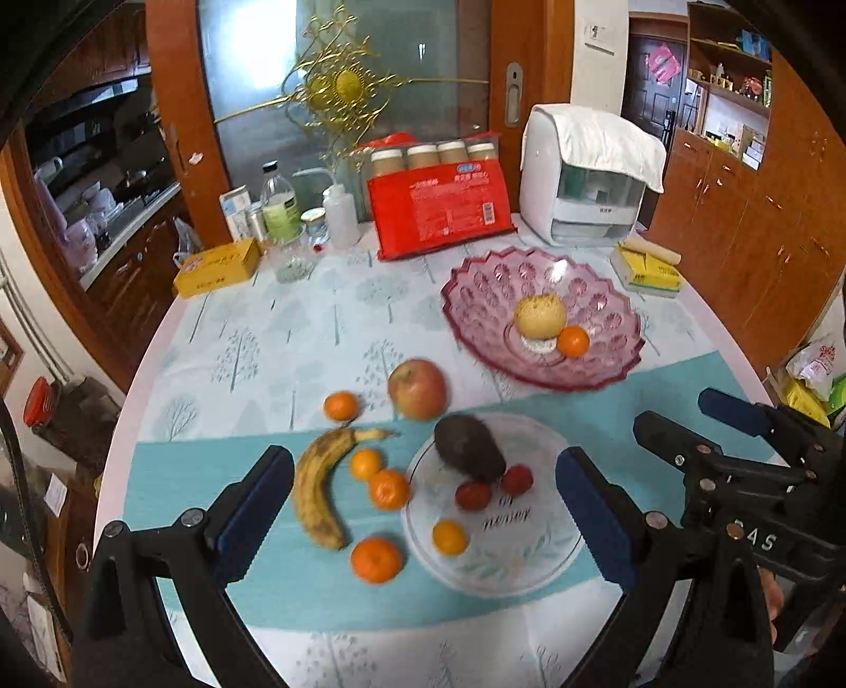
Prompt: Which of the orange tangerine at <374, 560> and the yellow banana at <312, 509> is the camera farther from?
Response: the yellow banana

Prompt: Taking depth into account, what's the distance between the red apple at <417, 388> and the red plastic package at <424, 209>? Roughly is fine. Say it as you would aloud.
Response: three hundred fifty-one millimetres

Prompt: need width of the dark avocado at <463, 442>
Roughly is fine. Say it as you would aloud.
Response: fifty-two millimetres

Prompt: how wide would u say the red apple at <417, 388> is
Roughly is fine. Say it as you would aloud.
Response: sixty-two millimetres

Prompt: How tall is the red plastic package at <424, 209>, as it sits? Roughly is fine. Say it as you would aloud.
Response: one hundred forty-eight millimetres

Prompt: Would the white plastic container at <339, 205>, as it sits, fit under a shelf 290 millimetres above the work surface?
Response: yep

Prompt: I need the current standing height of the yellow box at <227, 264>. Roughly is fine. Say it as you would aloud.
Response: forty-eight millimetres

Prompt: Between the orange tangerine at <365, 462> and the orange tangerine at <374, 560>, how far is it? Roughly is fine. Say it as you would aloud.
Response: ninety-nine millimetres

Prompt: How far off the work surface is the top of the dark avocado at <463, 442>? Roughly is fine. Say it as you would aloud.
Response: fifty millimetres

